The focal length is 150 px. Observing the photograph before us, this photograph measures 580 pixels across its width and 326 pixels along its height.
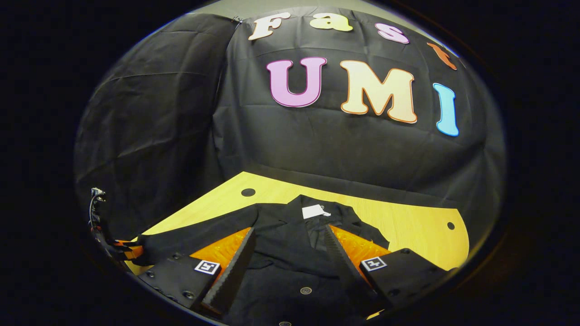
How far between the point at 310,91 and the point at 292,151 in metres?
0.346

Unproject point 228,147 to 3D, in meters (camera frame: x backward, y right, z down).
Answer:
(-0.819, -0.348, -0.197)

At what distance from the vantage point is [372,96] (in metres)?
0.470

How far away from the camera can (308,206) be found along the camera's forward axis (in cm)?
46.8

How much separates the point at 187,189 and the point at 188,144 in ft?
0.943

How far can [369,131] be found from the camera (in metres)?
0.548

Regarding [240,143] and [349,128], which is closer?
[349,128]

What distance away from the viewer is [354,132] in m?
0.582

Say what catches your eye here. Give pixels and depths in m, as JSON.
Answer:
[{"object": "garment", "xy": [290, 253], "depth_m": 0.295}]

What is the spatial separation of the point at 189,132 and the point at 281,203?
629mm

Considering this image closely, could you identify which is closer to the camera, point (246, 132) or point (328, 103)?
point (328, 103)

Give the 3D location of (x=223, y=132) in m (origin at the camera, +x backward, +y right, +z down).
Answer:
(-0.771, -0.365, -0.289)

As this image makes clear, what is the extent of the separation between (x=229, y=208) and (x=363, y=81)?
77.7 centimetres

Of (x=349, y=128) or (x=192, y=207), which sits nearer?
(x=192, y=207)

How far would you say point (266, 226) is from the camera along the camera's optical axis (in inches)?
15.01

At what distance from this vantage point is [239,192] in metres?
0.553

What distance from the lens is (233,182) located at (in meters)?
0.621

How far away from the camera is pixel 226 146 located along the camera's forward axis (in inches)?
32.01
